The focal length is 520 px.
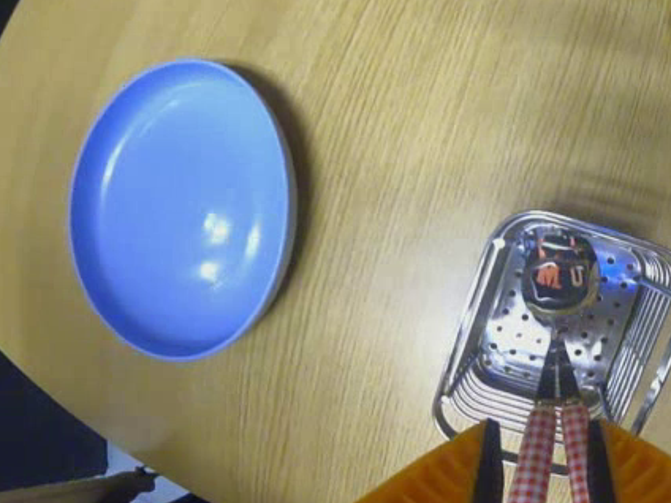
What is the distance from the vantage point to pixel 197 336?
0.331m

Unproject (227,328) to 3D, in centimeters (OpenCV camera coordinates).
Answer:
(-7.0, 5.3, 31.6)

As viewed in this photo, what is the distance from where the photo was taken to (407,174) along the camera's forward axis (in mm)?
281

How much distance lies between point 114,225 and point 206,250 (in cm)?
9.5

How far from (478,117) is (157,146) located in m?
0.224

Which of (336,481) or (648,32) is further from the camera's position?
(336,481)

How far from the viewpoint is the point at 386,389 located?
28.4 centimetres

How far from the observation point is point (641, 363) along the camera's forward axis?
0.681ft

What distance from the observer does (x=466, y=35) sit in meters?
0.266

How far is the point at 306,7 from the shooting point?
1.022 feet

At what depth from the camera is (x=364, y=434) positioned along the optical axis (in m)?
0.291

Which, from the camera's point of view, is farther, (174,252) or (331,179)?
(174,252)

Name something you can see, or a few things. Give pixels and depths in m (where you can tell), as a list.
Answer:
- wire cutlery holder (499, 367)
- shiny spoon bowl (561, 271)
- blue plate (182, 209): 0.342 m
- round wooden table (467, 43): 0.266 m

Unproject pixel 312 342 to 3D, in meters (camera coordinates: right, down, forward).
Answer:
(-0.016, 0.060, 0.304)

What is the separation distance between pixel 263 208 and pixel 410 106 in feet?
0.360

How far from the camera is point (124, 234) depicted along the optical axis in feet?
1.192

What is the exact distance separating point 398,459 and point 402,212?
0.164 metres

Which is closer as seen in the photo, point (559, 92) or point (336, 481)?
point (559, 92)
